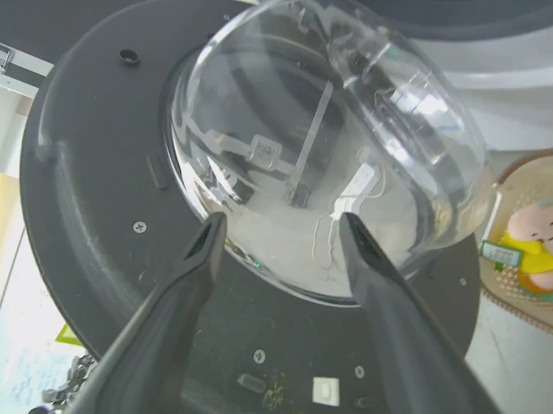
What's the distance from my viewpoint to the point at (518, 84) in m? approx. 0.352 m
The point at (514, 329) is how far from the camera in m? approx. 0.483 m
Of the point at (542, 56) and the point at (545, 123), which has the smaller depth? the point at (542, 56)
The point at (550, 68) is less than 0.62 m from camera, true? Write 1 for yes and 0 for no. 1
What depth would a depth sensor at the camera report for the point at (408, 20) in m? approx. 0.362 m
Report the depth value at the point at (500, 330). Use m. approx. 0.502 m
